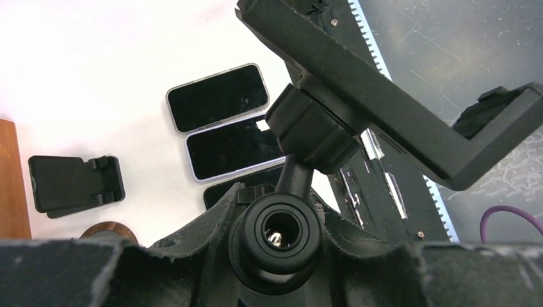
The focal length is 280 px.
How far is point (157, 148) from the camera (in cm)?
42.1
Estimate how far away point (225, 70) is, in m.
0.433
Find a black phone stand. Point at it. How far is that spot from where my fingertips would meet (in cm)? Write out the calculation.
Where the fingertips would meet: at (272, 189), depth ≈ 14.9 cm
Black phone stand: at (76, 185), depth ≈ 35.9 cm
Forward = object depth - fingertip depth = 35.9 - 14.9 = 21.0 cm
Right of the fingertips ≈ -25.9 cm
Down from the fingertips ≈ 2.2 cm
Straight-line distance = √(forward² + right² + down²) = √(21.0² + (-25.9)² + 2.2²) = 33.4 cm
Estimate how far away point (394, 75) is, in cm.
43.2
